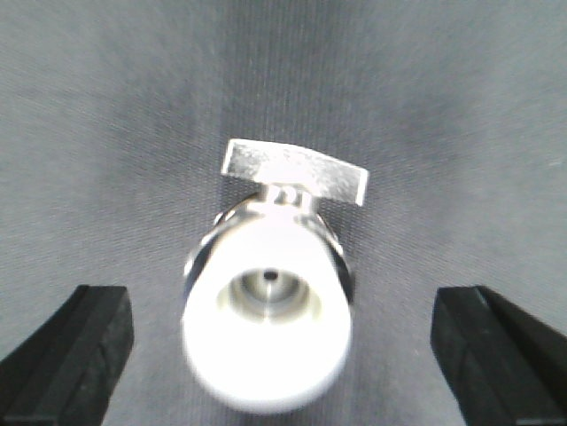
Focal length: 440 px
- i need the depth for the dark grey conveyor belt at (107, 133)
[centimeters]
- 19.7 cm or so.
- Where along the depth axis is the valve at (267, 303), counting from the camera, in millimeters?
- Roughly 172 mm.
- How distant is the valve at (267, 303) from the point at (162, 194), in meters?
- Roughly 0.071 m.
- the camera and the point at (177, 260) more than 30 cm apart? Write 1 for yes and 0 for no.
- 0
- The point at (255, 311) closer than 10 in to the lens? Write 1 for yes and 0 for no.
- 1
